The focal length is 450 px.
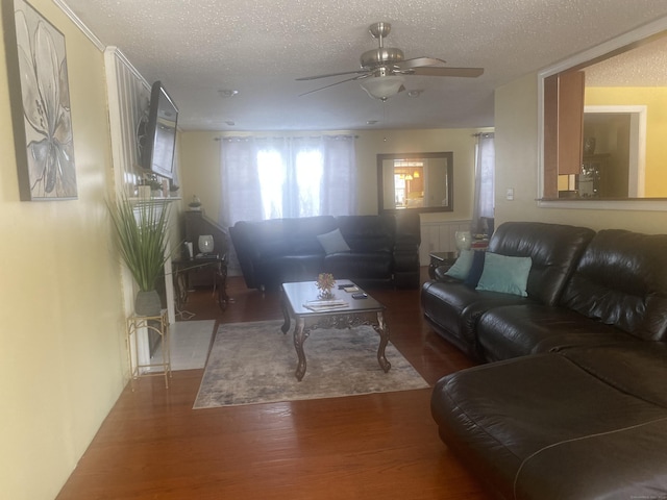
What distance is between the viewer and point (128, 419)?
2688mm

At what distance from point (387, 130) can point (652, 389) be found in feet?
20.0

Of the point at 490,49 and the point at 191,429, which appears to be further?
the point at 490,49

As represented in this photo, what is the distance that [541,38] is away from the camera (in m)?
3.18

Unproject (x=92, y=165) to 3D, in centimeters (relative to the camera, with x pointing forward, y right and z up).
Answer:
(269, -143, 50)

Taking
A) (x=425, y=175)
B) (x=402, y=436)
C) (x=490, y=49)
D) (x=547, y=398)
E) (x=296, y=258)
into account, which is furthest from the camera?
(x=425, y=175)

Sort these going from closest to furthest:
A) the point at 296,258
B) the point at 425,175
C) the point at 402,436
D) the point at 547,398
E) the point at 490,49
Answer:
1. the point at 547,398
2. the point at 402,436
3. the point at 490,49
4. the point at 296,258
5. the point at 425,175

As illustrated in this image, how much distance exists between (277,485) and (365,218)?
4.96 meters

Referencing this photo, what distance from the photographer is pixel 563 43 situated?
130 inches

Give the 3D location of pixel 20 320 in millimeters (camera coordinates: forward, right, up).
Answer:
(1734, -1197, -269)

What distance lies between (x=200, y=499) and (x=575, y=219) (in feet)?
11.4

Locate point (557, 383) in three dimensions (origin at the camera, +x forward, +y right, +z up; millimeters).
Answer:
(1981, 976, -585)

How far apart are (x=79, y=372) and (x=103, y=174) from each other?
1271mm

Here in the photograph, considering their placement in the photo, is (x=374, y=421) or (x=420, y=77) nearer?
(x=374, y=421)

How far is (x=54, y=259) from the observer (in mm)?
2092

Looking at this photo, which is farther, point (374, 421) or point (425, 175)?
point (425, 175)

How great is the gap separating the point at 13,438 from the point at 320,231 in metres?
5.19

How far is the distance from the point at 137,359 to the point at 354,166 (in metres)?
4.86

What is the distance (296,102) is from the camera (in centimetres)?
497

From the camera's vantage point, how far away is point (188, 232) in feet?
21.0

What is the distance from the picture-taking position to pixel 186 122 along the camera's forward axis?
6062 mm

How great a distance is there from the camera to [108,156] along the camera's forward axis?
120 inches

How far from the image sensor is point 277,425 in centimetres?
256
